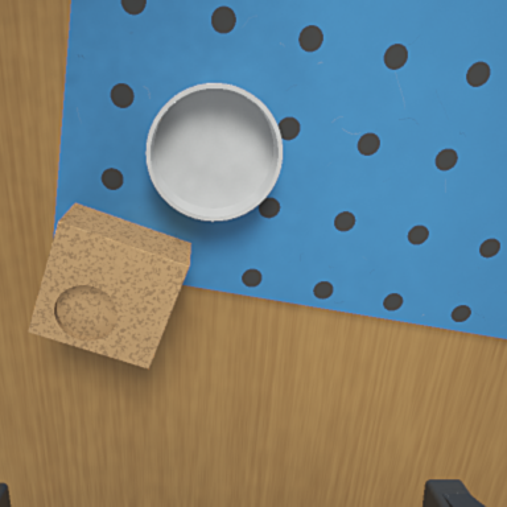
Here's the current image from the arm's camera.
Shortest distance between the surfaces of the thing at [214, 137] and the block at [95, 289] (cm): 2.0
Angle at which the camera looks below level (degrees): 67
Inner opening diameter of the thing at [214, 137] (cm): 6.2
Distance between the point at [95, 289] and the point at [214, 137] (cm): 9.8
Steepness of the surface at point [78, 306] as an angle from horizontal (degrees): 0
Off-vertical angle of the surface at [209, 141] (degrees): 90
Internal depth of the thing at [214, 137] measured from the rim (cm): 1.4
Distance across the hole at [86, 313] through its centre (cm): 3.2
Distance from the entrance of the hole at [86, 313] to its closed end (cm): 0.4
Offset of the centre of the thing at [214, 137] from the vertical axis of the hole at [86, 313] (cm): 10.2
